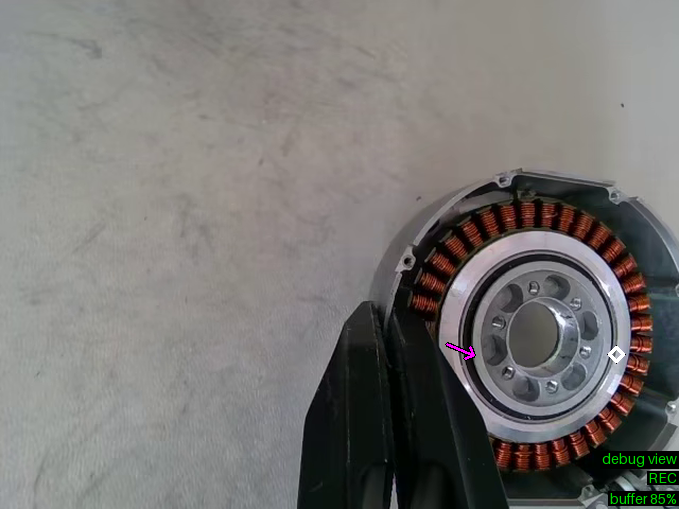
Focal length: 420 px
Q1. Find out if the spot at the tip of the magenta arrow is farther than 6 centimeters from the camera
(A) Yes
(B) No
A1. (A)

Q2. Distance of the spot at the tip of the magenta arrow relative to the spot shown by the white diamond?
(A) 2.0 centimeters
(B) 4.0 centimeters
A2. (B)

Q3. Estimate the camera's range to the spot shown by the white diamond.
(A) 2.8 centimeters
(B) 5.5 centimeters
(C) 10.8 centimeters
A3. (C)

